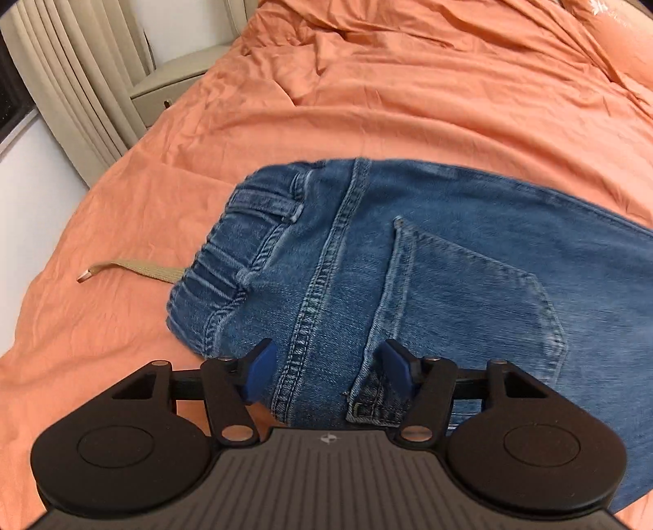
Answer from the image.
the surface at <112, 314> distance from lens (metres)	0.198
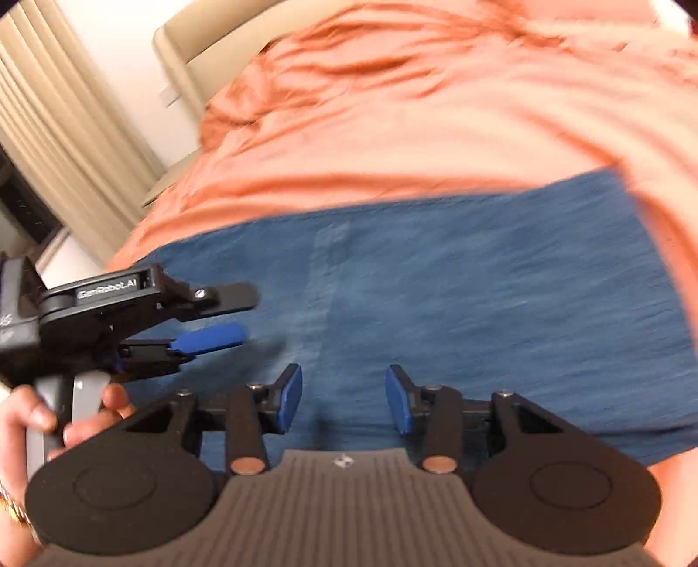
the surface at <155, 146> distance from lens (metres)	1.359
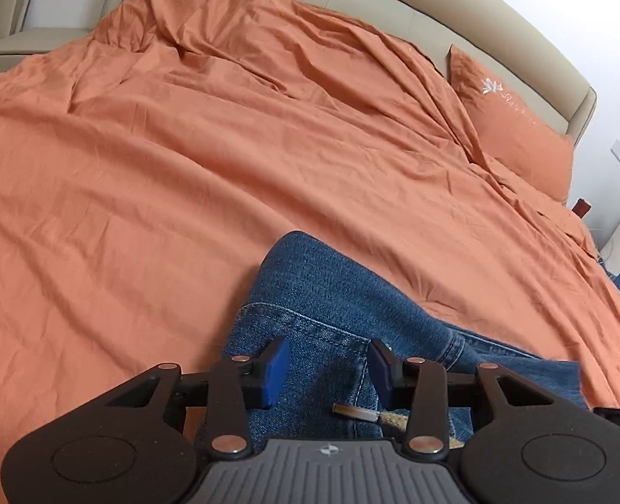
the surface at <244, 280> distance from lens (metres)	0.221
